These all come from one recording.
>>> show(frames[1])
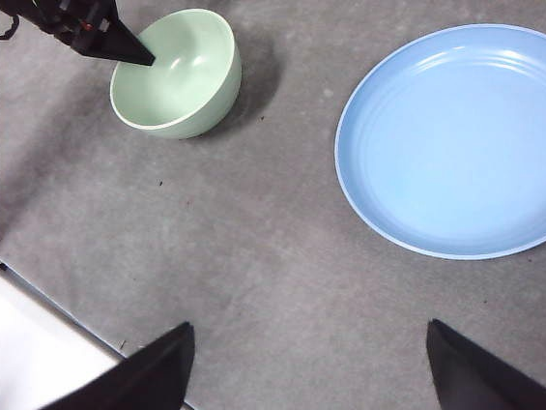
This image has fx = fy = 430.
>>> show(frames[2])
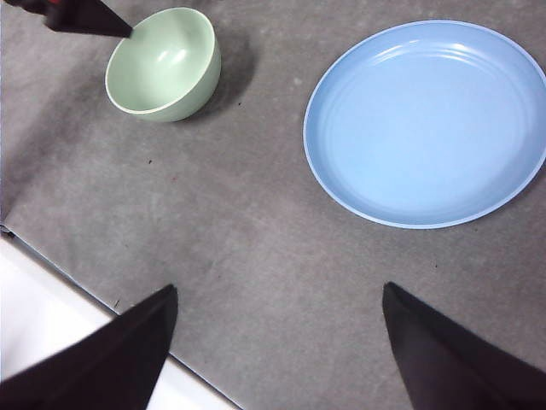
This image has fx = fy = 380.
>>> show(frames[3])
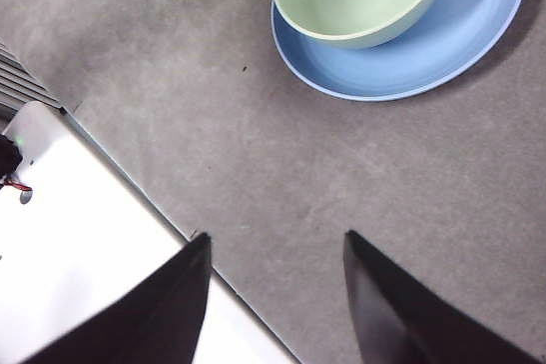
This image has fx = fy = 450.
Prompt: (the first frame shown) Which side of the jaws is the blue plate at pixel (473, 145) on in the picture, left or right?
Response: Right

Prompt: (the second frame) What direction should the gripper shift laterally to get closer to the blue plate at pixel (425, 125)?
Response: Right

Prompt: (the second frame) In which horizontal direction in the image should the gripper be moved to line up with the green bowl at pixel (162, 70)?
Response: Left

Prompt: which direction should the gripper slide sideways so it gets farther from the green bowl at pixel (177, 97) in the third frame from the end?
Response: Right

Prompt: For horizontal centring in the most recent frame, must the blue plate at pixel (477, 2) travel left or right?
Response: Left

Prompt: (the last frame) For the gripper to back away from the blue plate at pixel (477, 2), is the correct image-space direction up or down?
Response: Down

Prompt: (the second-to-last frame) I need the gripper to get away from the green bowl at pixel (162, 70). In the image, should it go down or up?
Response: Down

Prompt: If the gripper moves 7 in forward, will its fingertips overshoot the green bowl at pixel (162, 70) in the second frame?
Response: No

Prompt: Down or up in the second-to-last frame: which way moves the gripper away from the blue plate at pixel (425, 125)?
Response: Down

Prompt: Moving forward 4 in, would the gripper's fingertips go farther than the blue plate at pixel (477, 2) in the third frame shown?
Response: No

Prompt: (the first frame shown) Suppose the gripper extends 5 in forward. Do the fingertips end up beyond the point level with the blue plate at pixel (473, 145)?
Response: No

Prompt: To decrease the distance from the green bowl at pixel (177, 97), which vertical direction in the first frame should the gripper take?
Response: Up

